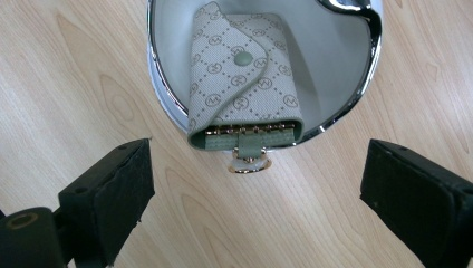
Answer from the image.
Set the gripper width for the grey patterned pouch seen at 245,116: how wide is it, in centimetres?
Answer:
5.9 cm
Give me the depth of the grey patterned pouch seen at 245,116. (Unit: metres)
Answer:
0.127 m
